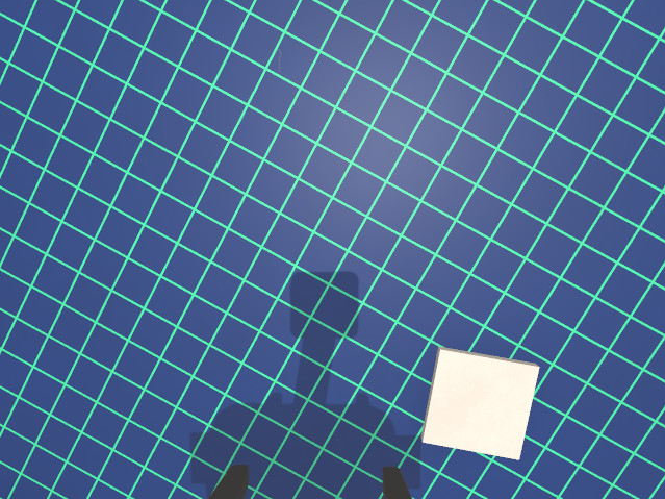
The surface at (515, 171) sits 21.4 cm from the camera.
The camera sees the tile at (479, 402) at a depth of 22.0 cm.
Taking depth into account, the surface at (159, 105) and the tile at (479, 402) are 22.0 cm apart.
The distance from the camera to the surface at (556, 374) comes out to 22.2 cm.
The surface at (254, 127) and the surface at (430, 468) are 19.9 cm apart.
